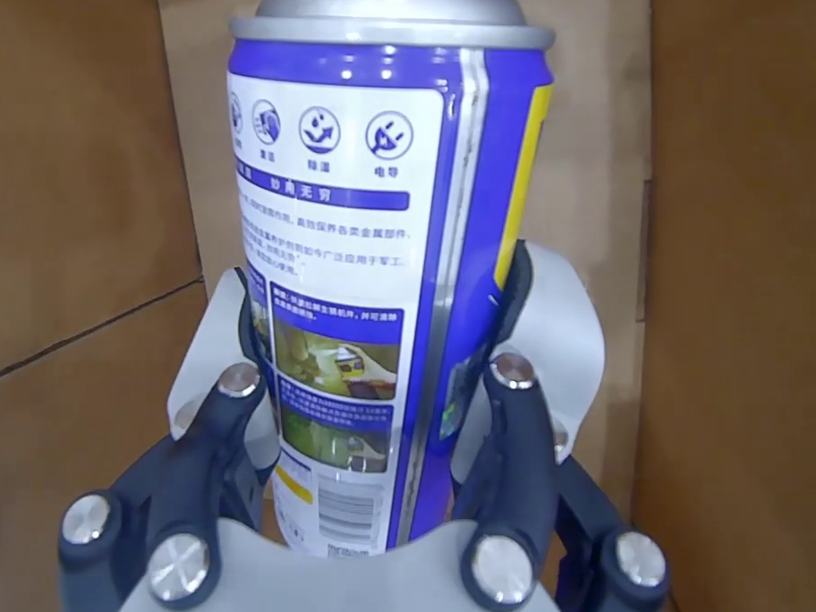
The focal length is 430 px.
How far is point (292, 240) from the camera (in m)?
0.081
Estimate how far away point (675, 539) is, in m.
0.173
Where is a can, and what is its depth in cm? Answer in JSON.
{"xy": [387, 88], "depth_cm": 6.4}
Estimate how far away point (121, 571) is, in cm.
6.8
